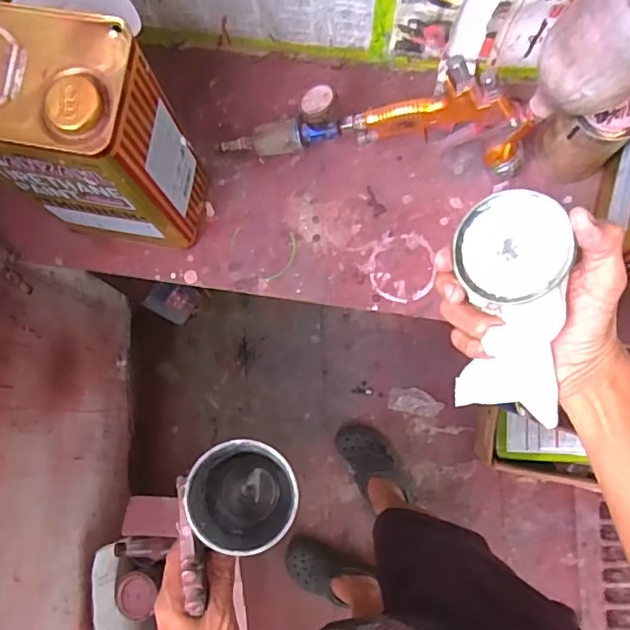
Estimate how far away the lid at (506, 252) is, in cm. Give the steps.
Opposite edges: (496, 193), (496, 315)
Physical size ~ 8.5 cm
Size in the image = 315 - 193 = 122 px
Focal length ~ 540 px
Depth = focal length * physical size / size in the image = 540 * 8.5 / 122 = 37.6 cm
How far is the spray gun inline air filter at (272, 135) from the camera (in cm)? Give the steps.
Opposite edges: (218, 151), (339, 123)
Physical size ~ 13.8 cm
Size in the image = sqrt((339 - 218)**2 + (151 - 123)**2) = 124 px
Depth = focal length * physical size / size in the image = 540 * 13.8 / 124 = 60.1 cm
